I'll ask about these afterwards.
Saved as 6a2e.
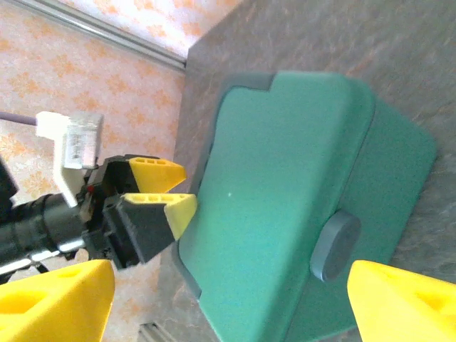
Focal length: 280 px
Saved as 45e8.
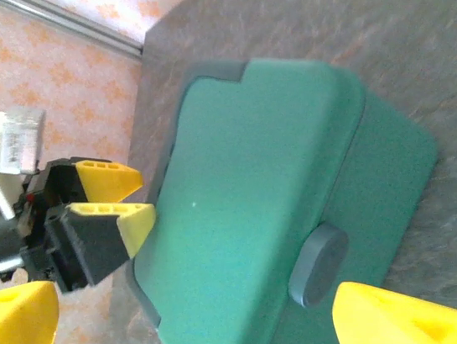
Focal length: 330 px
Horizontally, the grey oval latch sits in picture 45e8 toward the right.
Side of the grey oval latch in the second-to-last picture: right.
